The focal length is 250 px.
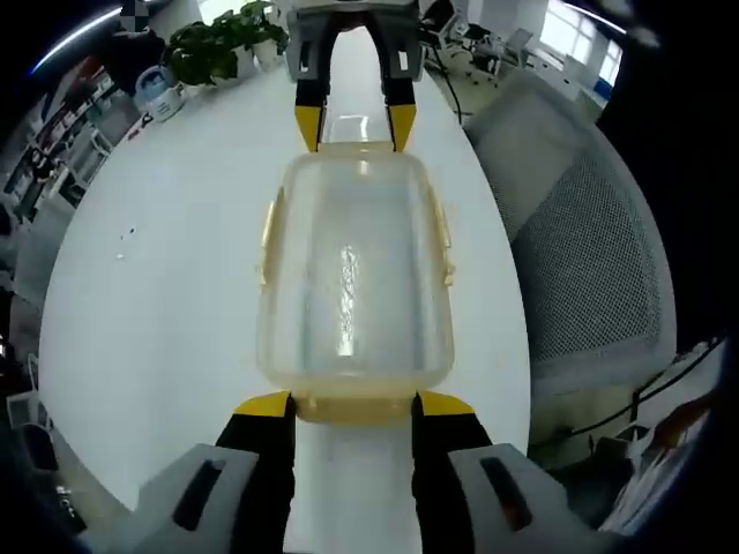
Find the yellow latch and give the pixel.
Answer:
(352, 406)

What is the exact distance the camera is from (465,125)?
0.356 meters

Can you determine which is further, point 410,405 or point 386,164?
point 386,164

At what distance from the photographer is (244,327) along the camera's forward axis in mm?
225

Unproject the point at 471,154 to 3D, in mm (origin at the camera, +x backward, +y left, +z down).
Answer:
(-322, -170, -197)

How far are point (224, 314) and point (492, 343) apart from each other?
279 mm

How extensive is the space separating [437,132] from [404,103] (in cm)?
24.3

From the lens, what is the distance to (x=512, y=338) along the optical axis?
0.704 feet

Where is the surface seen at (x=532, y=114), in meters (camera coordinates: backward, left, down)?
(-0.234, -0.250, -0.243)

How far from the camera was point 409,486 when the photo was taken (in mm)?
163

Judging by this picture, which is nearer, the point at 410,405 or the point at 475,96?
the point at 410,405

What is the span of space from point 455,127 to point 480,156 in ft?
0.227

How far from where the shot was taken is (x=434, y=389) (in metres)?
0.200

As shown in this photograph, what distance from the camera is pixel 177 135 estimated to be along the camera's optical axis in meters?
0.400

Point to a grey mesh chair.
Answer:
[577,242]

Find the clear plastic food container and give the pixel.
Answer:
[353, 277]

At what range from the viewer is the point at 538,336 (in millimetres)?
219

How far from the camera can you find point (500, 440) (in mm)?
174

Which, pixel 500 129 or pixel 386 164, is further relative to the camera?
pixel 500 129

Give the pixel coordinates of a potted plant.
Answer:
(219,46)

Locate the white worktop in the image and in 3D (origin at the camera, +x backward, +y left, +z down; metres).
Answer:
[162,289], at (-0.243, 0.267, 0.013)

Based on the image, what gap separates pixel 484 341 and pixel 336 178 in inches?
8.11
